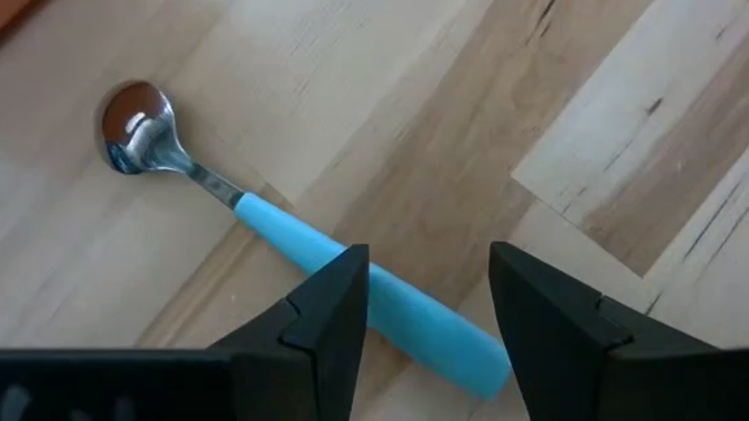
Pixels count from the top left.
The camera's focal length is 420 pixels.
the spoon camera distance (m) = 0.11
